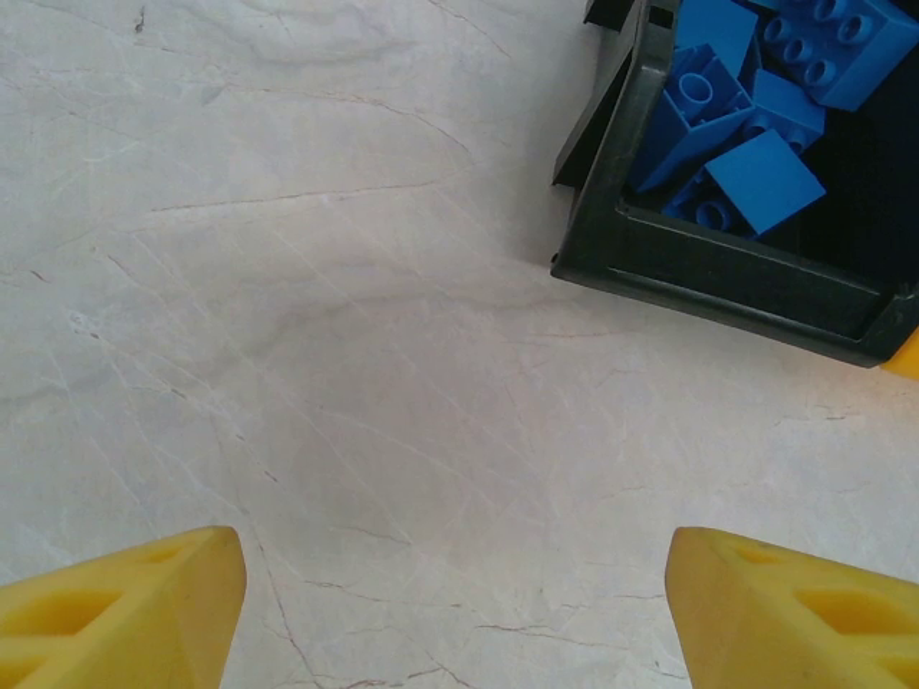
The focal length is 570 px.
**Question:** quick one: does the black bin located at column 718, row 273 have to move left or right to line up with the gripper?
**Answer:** left

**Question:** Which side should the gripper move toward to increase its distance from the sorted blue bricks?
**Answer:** left

